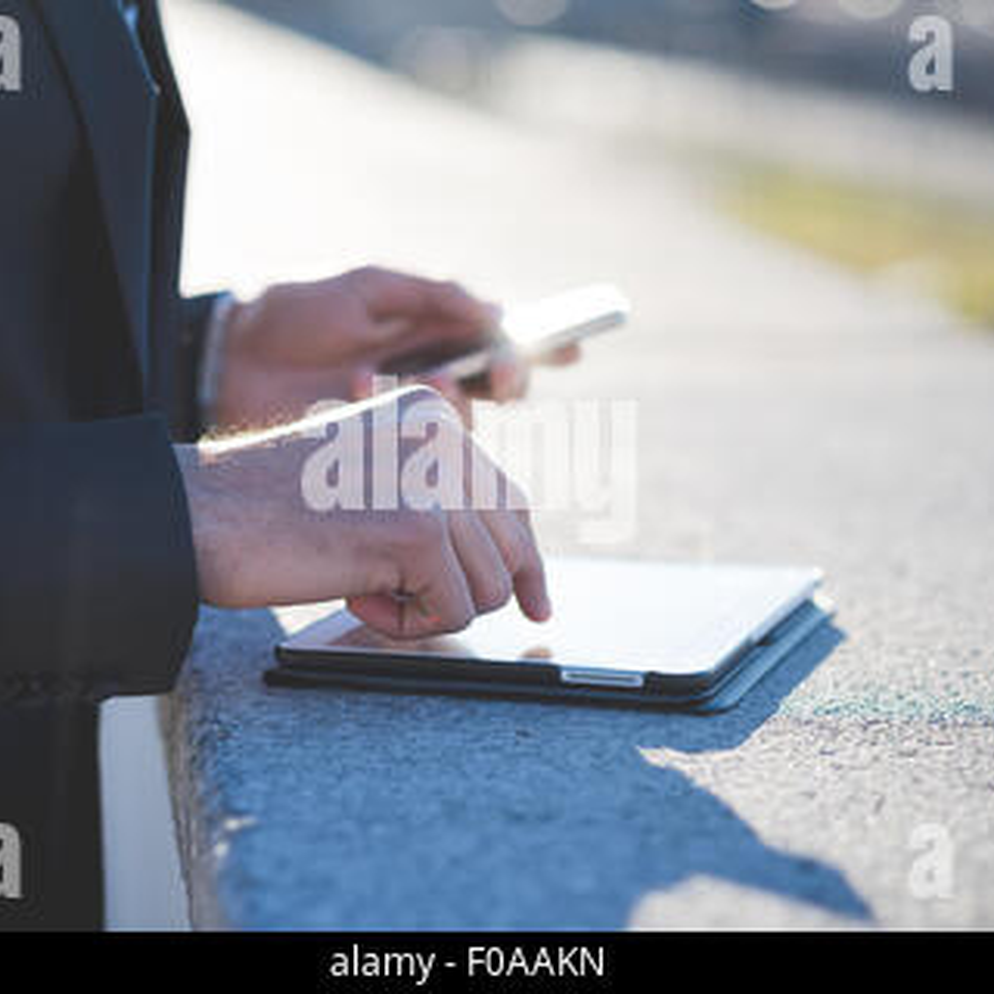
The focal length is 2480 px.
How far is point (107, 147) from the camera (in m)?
0.892
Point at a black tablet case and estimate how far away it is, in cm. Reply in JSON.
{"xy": [551, 675], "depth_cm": 84.4}
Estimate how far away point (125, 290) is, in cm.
89.7
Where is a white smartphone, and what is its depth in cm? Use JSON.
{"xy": [529, 333], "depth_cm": 110.9}
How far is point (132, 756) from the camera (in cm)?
102.2
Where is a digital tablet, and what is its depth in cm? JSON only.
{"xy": [585, 641], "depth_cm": 87.0}
